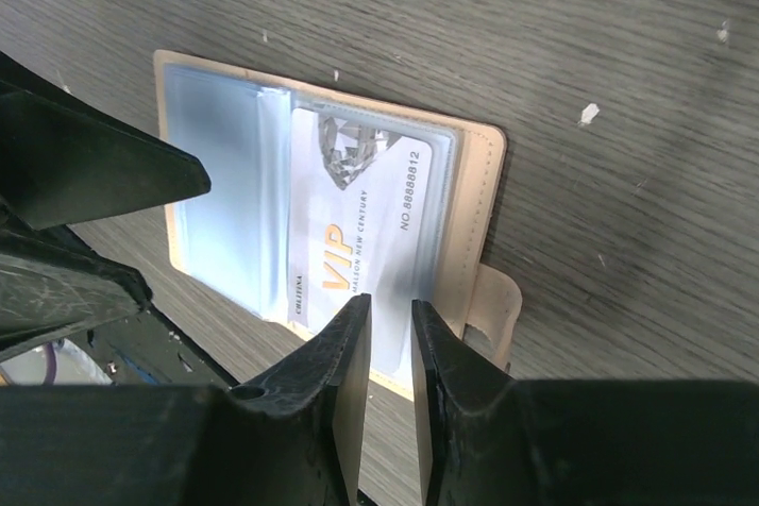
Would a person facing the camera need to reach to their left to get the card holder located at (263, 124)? no
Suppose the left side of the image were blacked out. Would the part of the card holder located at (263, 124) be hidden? yes
